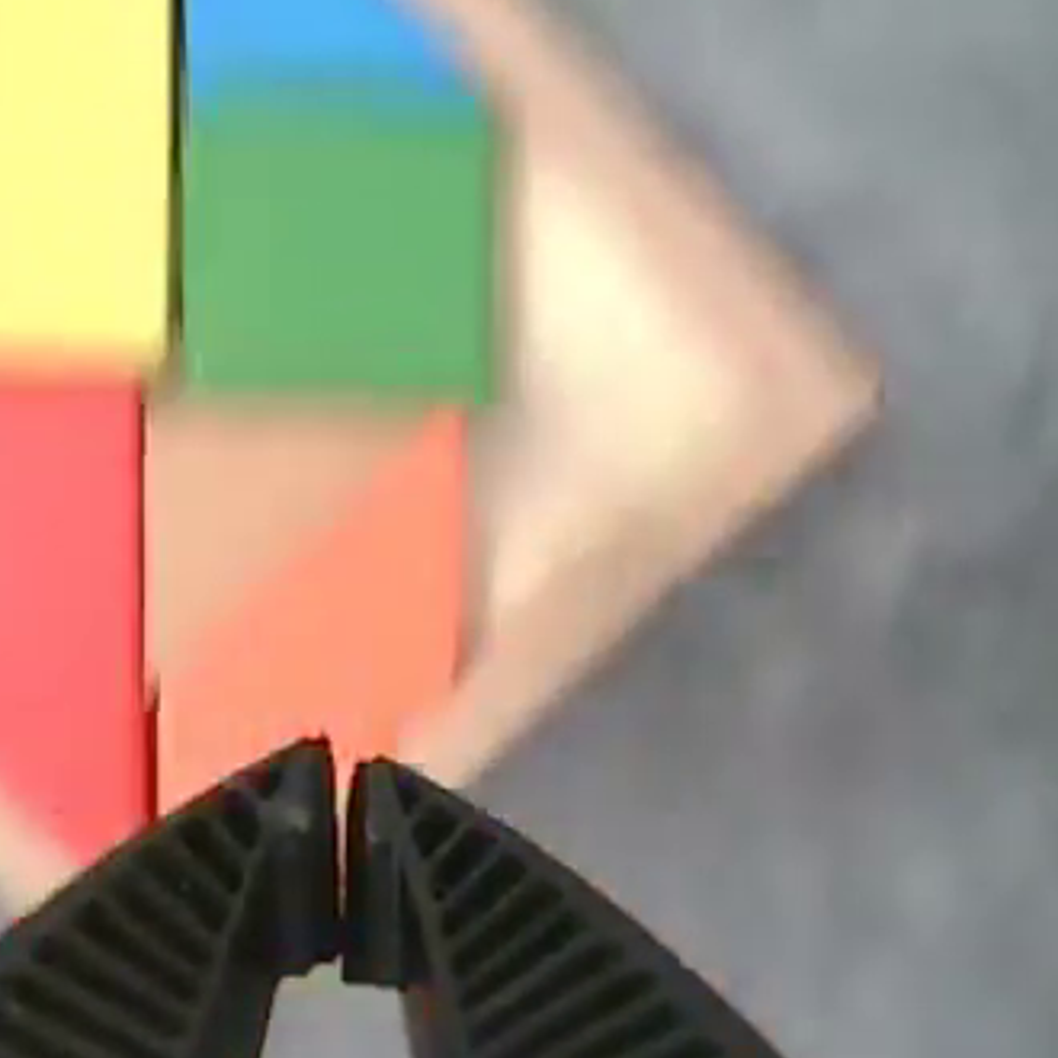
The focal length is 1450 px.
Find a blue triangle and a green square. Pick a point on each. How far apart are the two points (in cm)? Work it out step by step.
Blue triangle: pixel (283, 4), depth ≈ 16.6 cm
Green square: pixel (335, 206), depth ≈ 16.7 cm
Offset in the image plane ≈ 2.3 cm
Depth offset = 16.7 - 16.6 = 0.1 cm
Straight-line distance = sqrt(offset in the image plane^2 + depth offset^2) = sqrt(2.3^2 + 0.1^2) = 2.3 cm
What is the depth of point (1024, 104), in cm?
18.0
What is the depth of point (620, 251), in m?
0.178
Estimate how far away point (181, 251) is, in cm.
16.9
